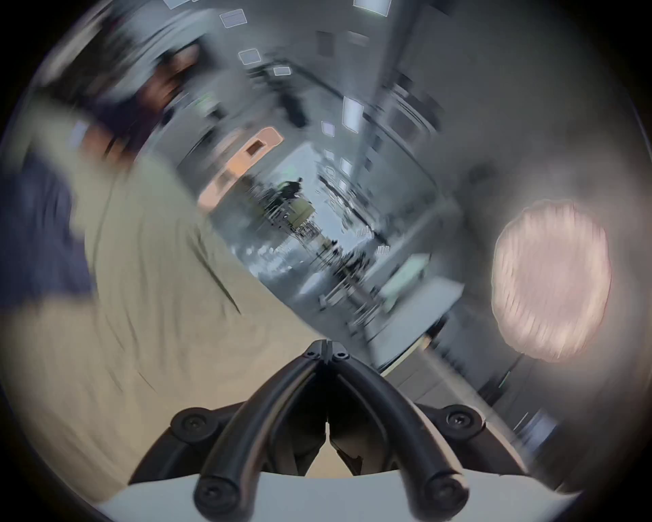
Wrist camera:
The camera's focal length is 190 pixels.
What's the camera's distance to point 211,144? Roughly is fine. 543 centimetres
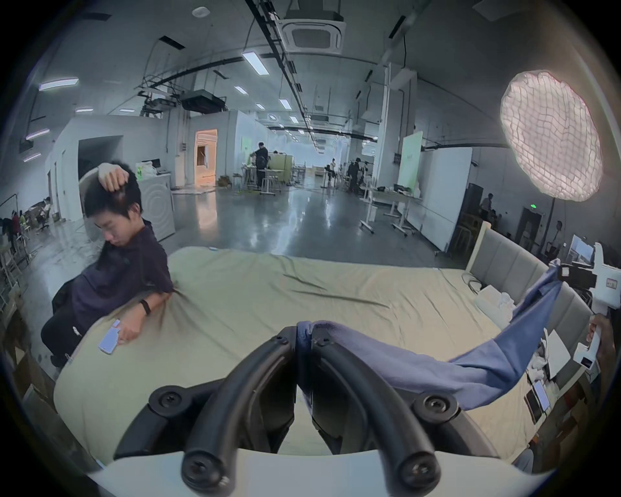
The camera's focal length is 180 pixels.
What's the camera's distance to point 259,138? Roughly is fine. 616 centimetres
